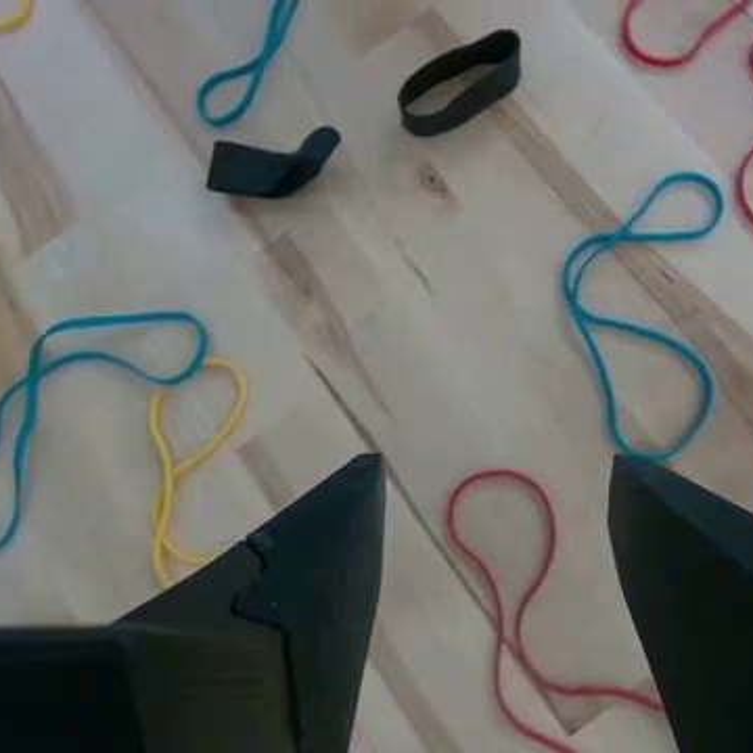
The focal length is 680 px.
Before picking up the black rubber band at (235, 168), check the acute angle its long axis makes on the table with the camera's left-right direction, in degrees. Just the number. 1
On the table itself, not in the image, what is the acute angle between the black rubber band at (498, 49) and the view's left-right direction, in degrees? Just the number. 29
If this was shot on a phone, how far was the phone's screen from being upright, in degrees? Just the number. 73
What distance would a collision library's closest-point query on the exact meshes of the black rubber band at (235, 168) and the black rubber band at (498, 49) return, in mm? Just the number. 26
